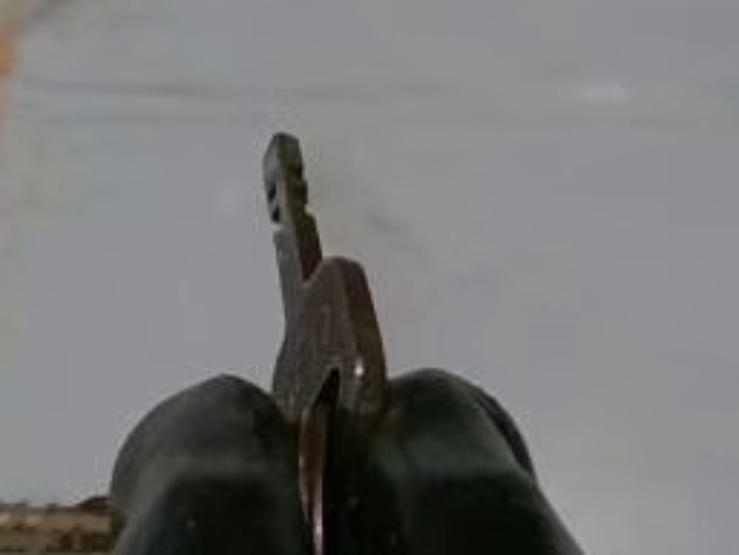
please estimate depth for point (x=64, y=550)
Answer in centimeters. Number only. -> 10.4
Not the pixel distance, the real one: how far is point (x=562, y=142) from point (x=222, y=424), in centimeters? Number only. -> 5.5
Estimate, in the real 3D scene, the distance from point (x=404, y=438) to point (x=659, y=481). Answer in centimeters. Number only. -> 2.6
